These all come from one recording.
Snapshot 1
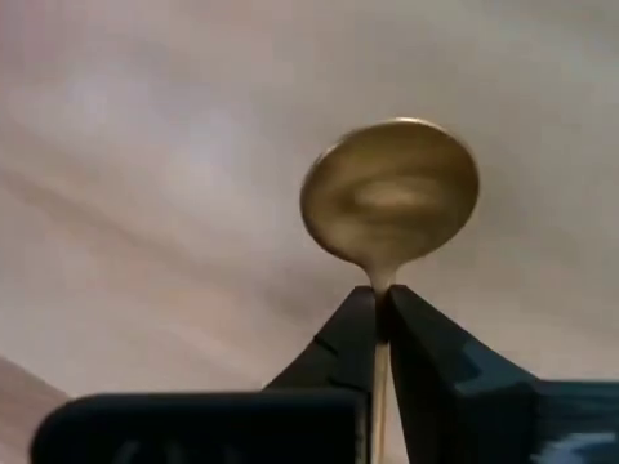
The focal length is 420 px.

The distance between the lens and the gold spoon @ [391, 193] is 0.10 m.
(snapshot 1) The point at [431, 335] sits 0.07 m from the camera.
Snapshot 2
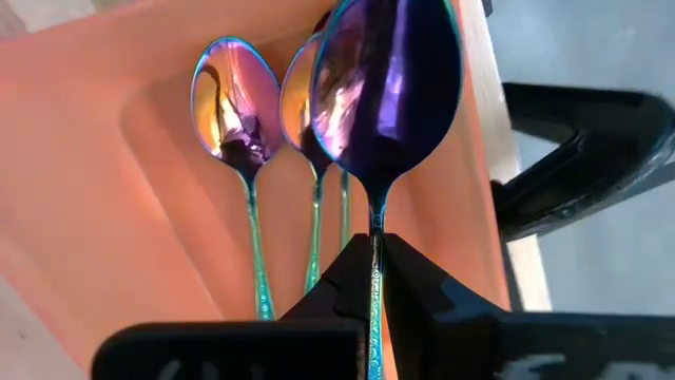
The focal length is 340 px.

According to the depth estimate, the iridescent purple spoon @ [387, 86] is 0.09 m from the camera.
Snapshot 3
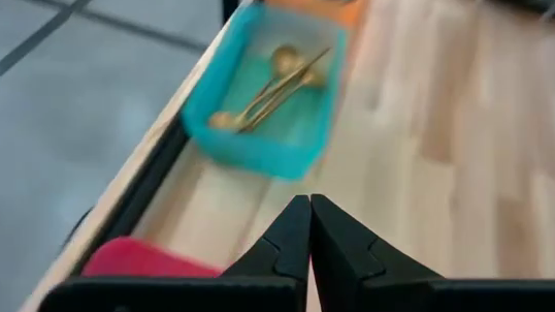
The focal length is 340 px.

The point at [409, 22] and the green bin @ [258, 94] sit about 0.28 m from each other.
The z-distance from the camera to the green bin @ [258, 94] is 0.38 m.
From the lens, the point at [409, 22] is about 0.50 m away.
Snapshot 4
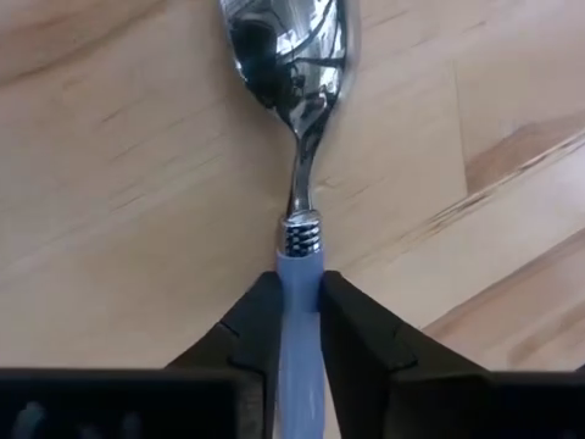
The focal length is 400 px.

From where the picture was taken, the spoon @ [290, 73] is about 0.07 m away.
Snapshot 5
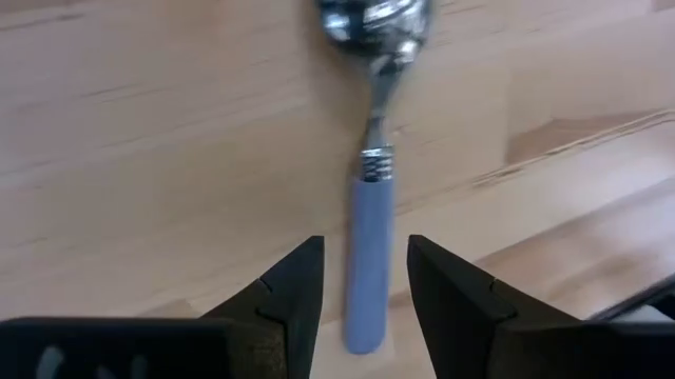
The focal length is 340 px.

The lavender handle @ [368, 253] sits 0.12 m from the camera.
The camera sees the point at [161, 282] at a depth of 0.10 m.
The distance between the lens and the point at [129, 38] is 0.07 m.
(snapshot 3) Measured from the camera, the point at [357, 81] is 0.42 m away.
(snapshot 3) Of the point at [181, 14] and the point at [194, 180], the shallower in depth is the point at [194, 180].
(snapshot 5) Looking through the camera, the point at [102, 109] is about 0.08 m away.
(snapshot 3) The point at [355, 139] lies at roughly 0.37 m from the camera.
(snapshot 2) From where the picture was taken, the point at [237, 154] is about 0.14 m away.
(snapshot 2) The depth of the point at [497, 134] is 0.16 m.
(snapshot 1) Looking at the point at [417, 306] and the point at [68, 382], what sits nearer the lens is the point at [417, 306].
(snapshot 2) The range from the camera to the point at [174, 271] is 0.16 m.
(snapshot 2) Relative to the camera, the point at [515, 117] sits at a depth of 0.17 m.
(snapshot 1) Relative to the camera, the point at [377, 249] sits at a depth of 0.10 m.
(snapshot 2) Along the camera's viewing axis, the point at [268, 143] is 0.15 m out.
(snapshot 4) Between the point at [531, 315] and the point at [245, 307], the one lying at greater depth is the point at [531, 315].
